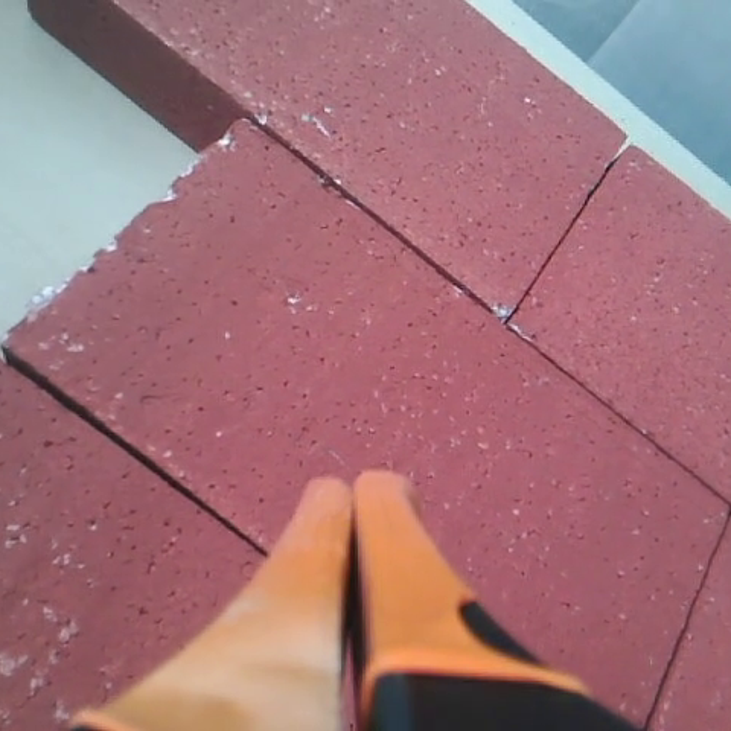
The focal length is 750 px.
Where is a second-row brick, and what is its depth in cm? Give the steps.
Position in the image: (378, 383)
Opposite edges: (118, 234), (670, 646)
Apparent span = √((670 − 118)² + (646 − 234)²) = 689 px
Real span ≈ 23.1 cm
Distance = focal length × real span ÷ apparent span = 750 × 23.1 ÷ 689 = 25.1 cm
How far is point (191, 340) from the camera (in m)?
0.243
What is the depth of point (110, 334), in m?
0.235
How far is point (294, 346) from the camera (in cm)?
25.3
